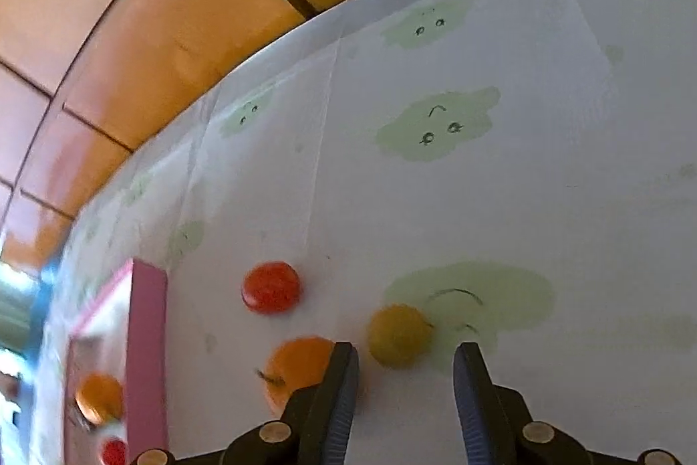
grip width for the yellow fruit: 1 in
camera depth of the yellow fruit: 6 in
